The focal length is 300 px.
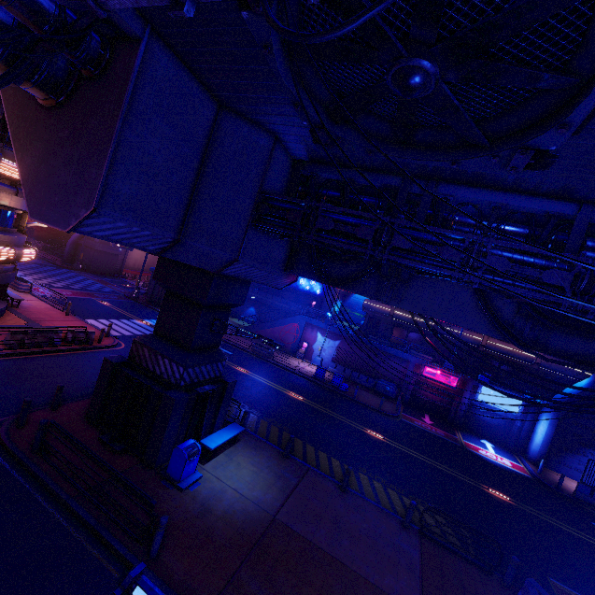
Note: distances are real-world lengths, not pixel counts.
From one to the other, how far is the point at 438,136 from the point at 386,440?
19205 millimetres

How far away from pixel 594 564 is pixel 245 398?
62.8ft

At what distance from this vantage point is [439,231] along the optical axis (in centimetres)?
846

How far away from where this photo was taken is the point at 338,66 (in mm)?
5630

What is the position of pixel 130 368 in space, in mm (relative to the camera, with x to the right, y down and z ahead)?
(-6831, 2902, 12225)

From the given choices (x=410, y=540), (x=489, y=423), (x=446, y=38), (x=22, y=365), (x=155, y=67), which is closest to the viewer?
(x=446, y=38)

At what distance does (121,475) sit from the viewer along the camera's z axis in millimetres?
8426

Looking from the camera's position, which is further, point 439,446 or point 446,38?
point 439,446

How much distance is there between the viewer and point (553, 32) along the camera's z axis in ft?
12.7

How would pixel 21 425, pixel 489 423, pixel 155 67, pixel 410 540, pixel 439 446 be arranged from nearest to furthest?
pixel 155 67 < pixel 21 425 < pixel 410 540 < pixel 439 446 < pixel 489 423

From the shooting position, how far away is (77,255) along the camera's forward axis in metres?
46.8

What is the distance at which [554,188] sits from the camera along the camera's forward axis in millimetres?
8298

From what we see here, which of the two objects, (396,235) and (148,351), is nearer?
(396,235)

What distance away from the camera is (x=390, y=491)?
14512 mm

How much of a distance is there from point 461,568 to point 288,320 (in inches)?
1052

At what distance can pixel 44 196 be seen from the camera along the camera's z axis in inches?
314

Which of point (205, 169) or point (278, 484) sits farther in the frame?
point (278, 484)

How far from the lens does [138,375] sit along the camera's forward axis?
465 inches

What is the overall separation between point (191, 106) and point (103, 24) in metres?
2.49

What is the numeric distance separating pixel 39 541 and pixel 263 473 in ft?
23.8

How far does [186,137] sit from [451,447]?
26.1 metres

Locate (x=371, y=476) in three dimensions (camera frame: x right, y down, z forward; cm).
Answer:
(377, 913, 1525)

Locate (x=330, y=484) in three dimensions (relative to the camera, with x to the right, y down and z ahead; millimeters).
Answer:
(1455, 8260, 13234)
